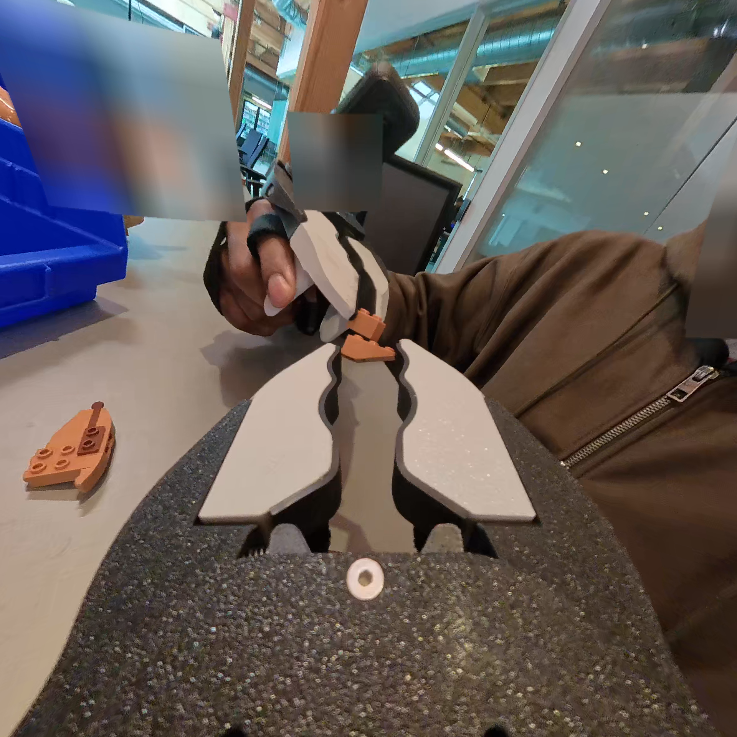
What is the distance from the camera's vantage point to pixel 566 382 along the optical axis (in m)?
0.286

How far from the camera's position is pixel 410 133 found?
0.691 ft

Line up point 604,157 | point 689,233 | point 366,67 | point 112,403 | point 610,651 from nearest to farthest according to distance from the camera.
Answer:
point 610,651 → point 112,403 → point 689,233 → point 604,157 → point 366,67

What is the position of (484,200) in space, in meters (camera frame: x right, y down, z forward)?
(0.790, -1.139, 2.097)

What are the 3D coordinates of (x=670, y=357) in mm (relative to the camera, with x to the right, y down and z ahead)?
(249, -9, 255)

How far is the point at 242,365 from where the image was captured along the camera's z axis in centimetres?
26.7

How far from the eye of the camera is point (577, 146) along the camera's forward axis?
1.839 metres

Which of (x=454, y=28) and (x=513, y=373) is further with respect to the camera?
(x=454, y=28)

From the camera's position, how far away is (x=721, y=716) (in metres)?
0.168

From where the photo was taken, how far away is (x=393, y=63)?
3.974 m

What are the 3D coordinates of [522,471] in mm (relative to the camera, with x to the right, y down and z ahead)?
(36, 24, 72)

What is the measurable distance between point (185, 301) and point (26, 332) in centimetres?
12.4

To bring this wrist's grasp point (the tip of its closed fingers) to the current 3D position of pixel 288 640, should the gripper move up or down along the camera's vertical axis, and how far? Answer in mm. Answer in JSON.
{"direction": "down", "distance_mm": 48}

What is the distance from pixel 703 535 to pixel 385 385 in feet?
0.840

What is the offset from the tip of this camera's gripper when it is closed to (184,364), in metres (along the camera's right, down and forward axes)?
(-0.142, 0.006, 0.097)

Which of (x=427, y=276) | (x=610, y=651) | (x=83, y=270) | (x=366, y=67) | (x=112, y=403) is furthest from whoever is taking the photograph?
(x=366, y=67)

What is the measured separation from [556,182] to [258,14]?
581.1 cm

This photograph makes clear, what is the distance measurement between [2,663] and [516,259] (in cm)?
49.2

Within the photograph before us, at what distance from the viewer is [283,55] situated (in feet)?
16.215

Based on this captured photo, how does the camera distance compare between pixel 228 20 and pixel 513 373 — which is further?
pixel 228 20

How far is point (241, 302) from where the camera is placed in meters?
0.218

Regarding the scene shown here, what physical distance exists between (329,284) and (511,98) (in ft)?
16.373

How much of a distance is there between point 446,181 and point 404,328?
62.8 cm

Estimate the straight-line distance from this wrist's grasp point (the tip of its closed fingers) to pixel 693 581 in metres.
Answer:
0.252

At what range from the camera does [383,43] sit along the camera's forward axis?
3.614 m

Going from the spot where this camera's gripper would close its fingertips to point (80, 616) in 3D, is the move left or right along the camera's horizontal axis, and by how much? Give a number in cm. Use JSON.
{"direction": "left", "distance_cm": 4.4}

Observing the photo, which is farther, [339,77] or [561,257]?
[339,77]
